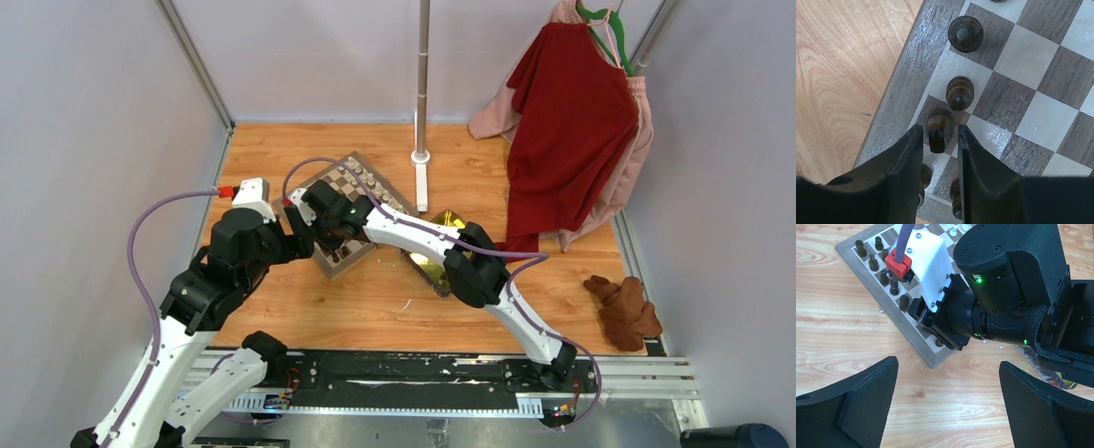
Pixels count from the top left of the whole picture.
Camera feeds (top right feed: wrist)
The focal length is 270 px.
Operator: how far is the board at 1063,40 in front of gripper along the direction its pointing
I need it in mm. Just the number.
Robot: 48
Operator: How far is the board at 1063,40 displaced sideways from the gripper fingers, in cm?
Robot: right 7.3
